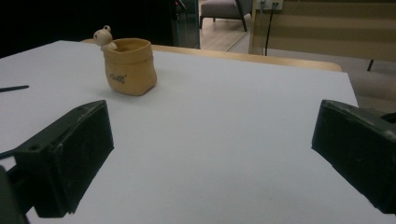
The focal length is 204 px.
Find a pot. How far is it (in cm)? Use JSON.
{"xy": [127, 68], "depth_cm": 31.3}
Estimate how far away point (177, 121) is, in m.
0.279
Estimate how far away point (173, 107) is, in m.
0.309
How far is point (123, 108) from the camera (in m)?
0.314
